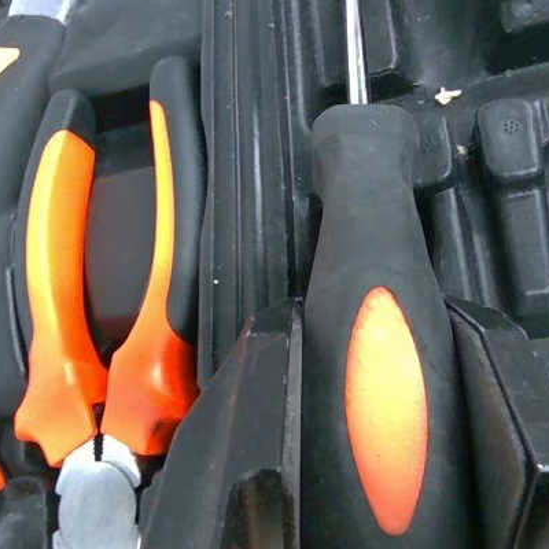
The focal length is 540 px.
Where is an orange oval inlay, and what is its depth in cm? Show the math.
Position in the image: (380, 411)
Opposite edges: (374, 287), (399, 534)
Apparent span = √((399 − 374)² + (534 − 287)²) = 248 px
True span ≈ 3.3 cm
Distance from the camera = focal length × true span ÷ apparent span = 540 × 3.3 ÷ 248 = 7.2 cm
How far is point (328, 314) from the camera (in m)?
0.079
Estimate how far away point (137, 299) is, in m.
0.120
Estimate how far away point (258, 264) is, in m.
0.107
